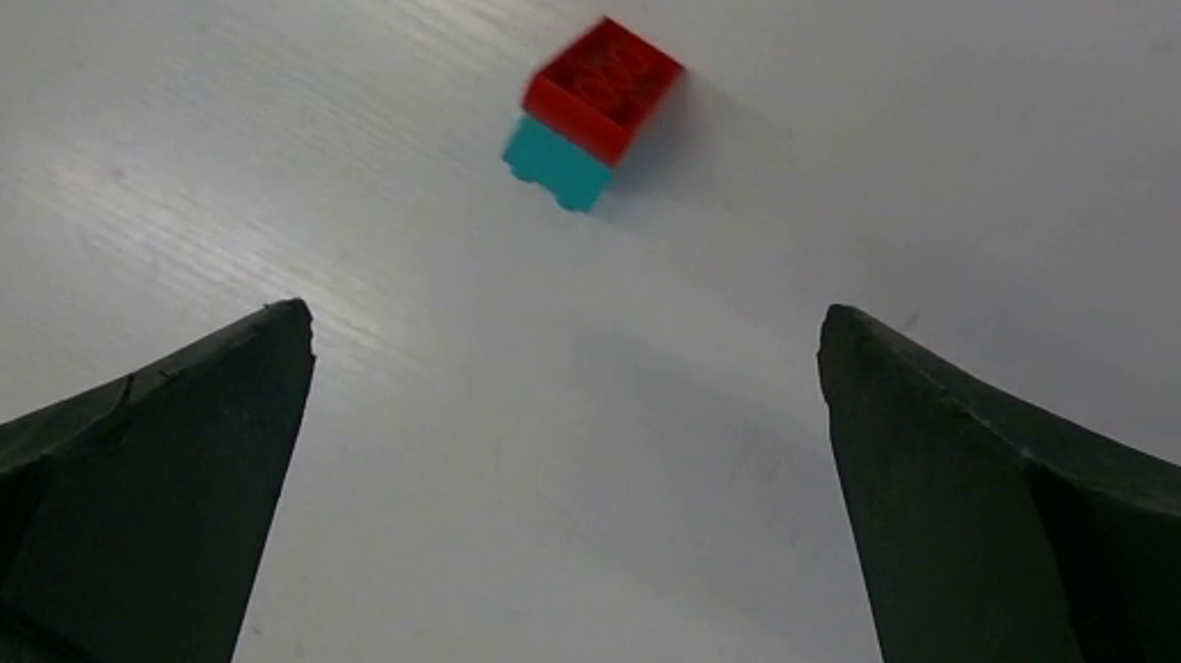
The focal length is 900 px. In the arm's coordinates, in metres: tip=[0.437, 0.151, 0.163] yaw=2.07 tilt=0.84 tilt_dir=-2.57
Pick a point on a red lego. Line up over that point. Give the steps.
Red lego: at (608, 81)
Where the gripper would land: (619, 251)
Gap right in the image ≈ -0.001 m
Gap up in the image ≈ 0.052 m
Image right, in the arm's axes = (cos(yaw), sin(yaw)) = (cos(2.07), sin(2.07)) = (-0.479, 0.878)
Image up, in the arm's axes = (-sin(yaw), cos(yaw)) = (-0.878, -0.479)
Move = gap right × image right + gap up × image up = -0.001 × (-0.479, 0.878) + 0.052 × (-0.878, -0.479) = (-0.045, -0.026) m
Goal = tip + move = (0.437, 0.151) + (-0.045, -0.026) = (0.392, 0.125) m
Distance to move = √((-0.045)² + (-0.026)²) = 0.052 m
Lined up before moving (within 0.02 m)? 0.052 ≥ 0.02, so no
